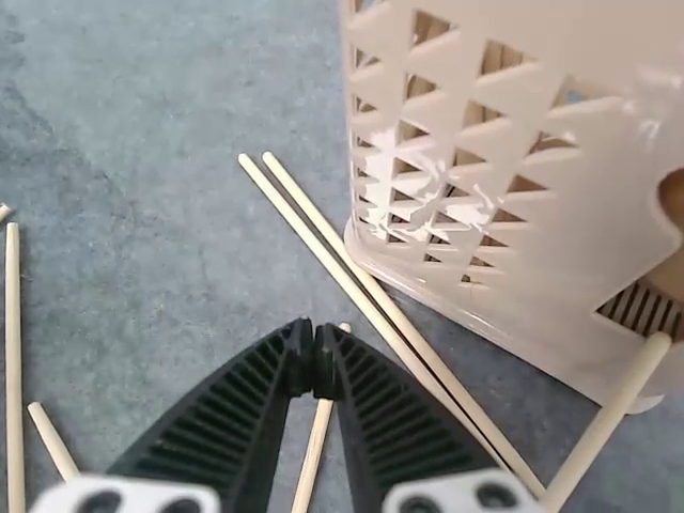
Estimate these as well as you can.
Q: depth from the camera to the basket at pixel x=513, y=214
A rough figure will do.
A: The basket at pixel x=513, y=214 sits about 5 inches away.
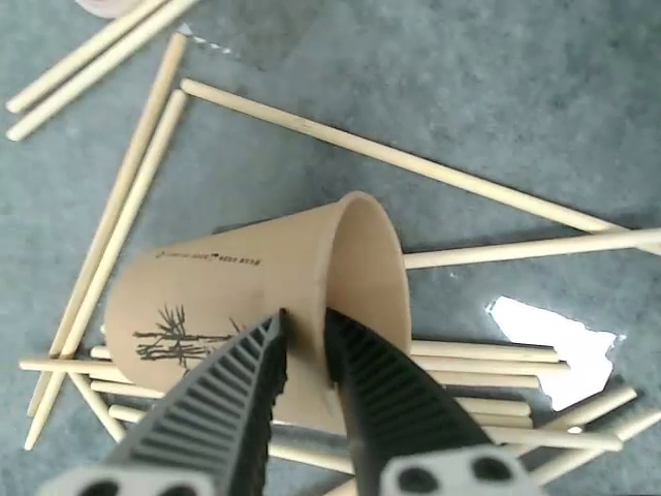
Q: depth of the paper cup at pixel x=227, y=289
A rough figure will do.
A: The paper cup at pixel x=227, y=289 sits about 6 inches away.
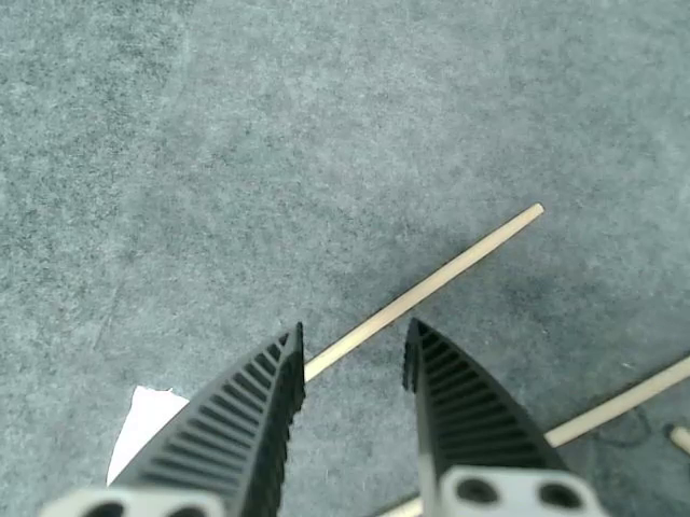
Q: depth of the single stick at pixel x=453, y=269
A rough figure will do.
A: The single stick at pixel x=453, y=269 sits about 7 inches away.
